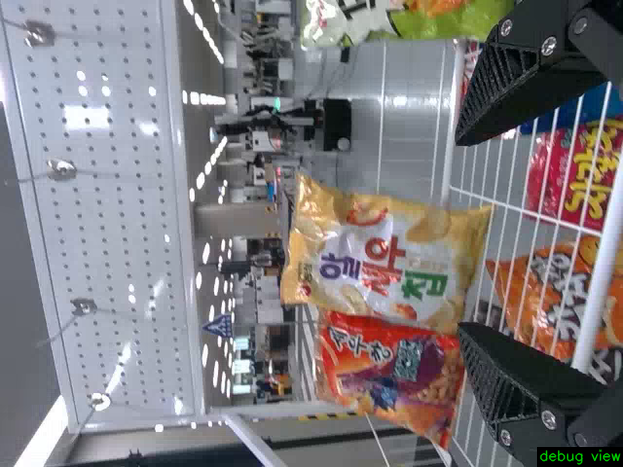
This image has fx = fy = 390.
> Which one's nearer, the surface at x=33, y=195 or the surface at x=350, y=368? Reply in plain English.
the surface at x=33, y=195
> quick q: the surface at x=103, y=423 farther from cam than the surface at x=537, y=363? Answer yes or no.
yes
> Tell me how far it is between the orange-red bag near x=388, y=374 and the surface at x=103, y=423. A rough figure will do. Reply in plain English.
Just about 410 mm.
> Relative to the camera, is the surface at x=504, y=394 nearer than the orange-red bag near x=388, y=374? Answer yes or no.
yes
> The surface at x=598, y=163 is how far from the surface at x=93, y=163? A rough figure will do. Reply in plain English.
Looks like 613 mm.
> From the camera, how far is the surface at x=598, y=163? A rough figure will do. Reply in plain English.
The camera is 470 mm from the surface at x=598, y=163.
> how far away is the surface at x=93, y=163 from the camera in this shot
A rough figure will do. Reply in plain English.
450 mm, roughly.
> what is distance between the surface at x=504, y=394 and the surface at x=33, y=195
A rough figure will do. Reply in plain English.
roughly 516 mm
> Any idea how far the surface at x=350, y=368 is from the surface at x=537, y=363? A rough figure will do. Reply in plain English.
I get 418 mm.
